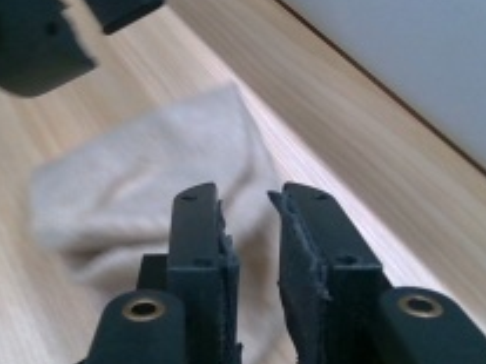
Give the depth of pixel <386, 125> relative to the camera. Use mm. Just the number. 216
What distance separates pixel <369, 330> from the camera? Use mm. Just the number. 66
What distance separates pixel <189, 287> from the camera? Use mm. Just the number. 63
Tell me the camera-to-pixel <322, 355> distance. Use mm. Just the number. 68
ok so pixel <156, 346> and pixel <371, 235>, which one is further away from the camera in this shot pixel <371, 235>
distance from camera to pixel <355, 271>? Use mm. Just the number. 65
